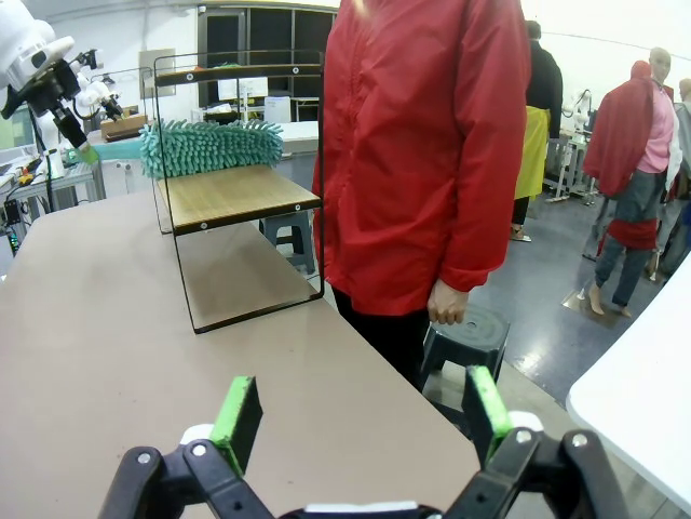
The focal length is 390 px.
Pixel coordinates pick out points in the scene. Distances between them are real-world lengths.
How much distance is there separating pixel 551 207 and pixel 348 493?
4.262 m

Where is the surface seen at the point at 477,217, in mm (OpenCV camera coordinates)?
(189, -76, 533)

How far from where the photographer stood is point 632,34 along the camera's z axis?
379.7 cm

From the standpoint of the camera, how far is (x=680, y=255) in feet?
7.216

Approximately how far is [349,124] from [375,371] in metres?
0.399

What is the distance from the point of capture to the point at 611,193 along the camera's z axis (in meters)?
1.786

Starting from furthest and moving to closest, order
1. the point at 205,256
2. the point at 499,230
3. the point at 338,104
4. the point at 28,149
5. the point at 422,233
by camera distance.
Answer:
the point at 28,149 → the point at 205,256 → the point at 338,104 → the point at 422,233 → the point at 499,230

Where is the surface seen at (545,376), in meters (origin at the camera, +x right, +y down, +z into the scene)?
(0.929, 0.495, 1.597)

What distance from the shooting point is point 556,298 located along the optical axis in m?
2.186

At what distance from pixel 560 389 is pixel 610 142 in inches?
52.75

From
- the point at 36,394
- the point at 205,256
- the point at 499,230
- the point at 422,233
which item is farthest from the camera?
the point at 205,256

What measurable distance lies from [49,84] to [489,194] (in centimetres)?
69.2

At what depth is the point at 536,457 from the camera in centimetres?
8.7

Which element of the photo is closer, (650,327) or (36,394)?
(36,394)

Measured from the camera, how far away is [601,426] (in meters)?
0.372

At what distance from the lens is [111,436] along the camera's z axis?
1.132 ft

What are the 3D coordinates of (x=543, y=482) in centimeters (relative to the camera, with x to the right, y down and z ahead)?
(5.4, 5.8, 8.6)

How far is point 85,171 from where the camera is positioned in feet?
6.562

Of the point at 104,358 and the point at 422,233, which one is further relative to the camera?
the point at 422,233

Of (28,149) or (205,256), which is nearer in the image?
(205,256)

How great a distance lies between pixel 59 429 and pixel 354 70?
67.3cm

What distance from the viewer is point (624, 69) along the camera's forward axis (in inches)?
163.11

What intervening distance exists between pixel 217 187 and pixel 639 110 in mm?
2098
